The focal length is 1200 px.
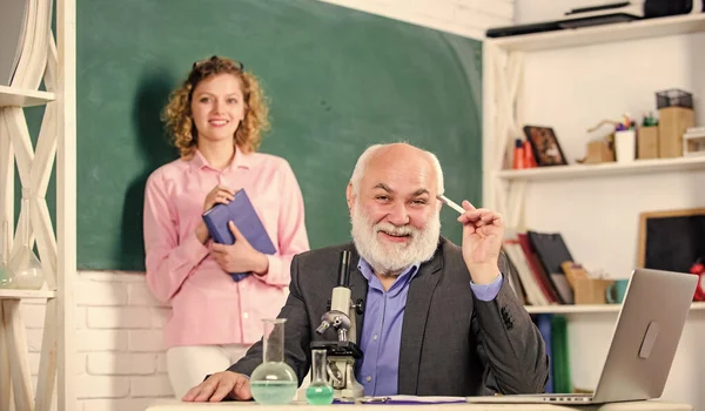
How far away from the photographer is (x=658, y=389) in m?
2.96

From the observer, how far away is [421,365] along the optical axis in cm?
340

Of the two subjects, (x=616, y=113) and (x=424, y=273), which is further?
(x=616, y=113)

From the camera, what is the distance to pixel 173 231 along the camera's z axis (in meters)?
4.84

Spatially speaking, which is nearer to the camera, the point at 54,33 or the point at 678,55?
the point at 54,33

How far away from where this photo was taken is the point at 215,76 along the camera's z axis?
4.90 m

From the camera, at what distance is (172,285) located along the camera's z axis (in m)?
4.78

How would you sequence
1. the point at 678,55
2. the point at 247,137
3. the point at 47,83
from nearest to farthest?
the point at 47,83, the point at 247,137, the point at 678,55

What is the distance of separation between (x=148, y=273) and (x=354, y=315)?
172cm

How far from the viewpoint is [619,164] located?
588 cm

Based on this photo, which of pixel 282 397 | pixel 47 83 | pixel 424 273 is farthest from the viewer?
pixel 47 83

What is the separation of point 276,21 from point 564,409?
128 inches

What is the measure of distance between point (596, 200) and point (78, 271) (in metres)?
2.80

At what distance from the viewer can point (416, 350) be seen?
11.2ft

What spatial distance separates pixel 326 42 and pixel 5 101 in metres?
1.89

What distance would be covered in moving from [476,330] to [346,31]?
2656 mm

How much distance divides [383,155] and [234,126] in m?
1.44

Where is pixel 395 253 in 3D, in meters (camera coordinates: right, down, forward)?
(0.13, 0.14, 3.55)

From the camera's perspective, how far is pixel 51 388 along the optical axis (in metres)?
4.18

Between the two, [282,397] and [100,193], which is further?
[100,193]

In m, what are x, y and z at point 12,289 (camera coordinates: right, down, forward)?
(-1.13, 0.28, 3.98)

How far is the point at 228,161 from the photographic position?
16.4ft

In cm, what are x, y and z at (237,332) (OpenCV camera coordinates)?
(-45, 51, 477)
